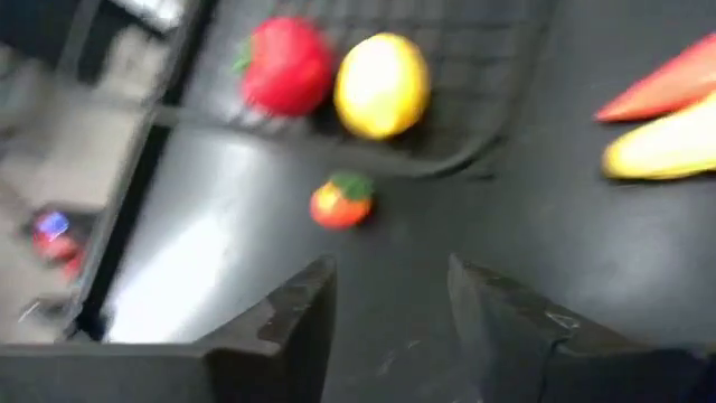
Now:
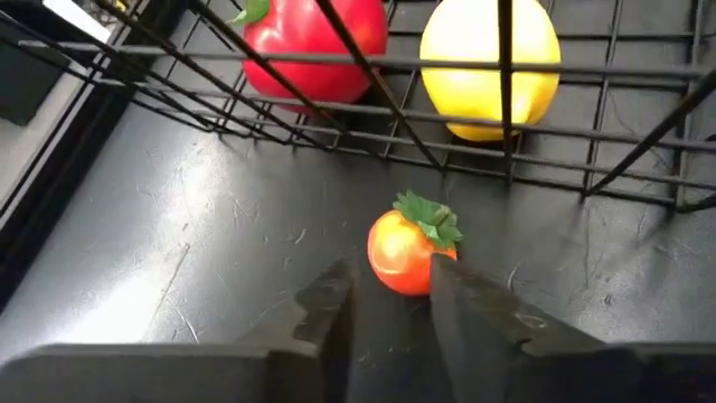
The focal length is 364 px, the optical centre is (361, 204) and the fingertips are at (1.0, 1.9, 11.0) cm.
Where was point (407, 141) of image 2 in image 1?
[339, 138]
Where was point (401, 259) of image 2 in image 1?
[328, 209]
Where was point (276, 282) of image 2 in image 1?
[279, 219]
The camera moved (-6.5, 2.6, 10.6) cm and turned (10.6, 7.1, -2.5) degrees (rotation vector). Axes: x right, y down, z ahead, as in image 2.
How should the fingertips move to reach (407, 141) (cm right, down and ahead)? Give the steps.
Match in image 1: (339, 138)
Lens distortion: small
Without the rotation = (339, 138) rotated by (-10.6, -7.1, 2.5) degrees = (295, 204)
Disparity in x = 295 − 407 = -112 px
Pixels from centre = 295 − 361 = -66 px
Depth = (focal length × move right − pixels from centre × move ahead) ÷ disparity = (364 × (-6.5) − (-66) × 10.6) ÷ (-112) = (-2366 − (-699.6)) ÷ (-112) = -1666.4 ÷ (-112) = 14.9 cm
Right of the camera = (x − centre x) × depth ÷ focal length = (407 − 361) × 14.9 ÷ 364 = 1.9 cm
Down from the camera = (y − centre y) × depth ÷ focal length = (141 − 204) × 14.9 ÷ 364 = -2.6 cm
From the fingertips = (right, down, depth) − fingertips = (1.9, -2.6, 14.9) − (1.0, 1.9, 11.0) = (0.9, -4.5, 3.9) cm
Between the fingers? no
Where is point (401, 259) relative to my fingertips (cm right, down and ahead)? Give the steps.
Match in image 1: (328, 209)
Lens distortion: small
Without the rotation = (328, 209) rotated by (-10.6, -7.1, 2.5) degrees = (279, 276)
Disparity in x = 279 − 401 = -122 px
Pixels from centre = 279 − 361 = -82 px
Depth = (focal length × move right − pixels from centre × move ahead) ÷ disparity = (364 × (-6.5) − (-82) × 10.6) ÷ (-122) = (-2366 − (-869.2)) ÷ (-122) = -1496.8 ÷ (-122) = 12.3 cm
Right of the camera = (x − centre x) × depth ÷ focal length = (401 − 361) × 12.3 ÷ 364 = 1.4 cm
Down from the camera = (y − centre y) × depth ÷ focal length = (259 − 204) × 12.3 ÷ 364 = 1.9 cm
From the fingertips = (right, down, depth) − fingertips = (1.4, 1.9, 12.3) − (1.0, 1.9, 11.0) = (0.4, 0.0, 1.3) cm
Between the fingers? maybe
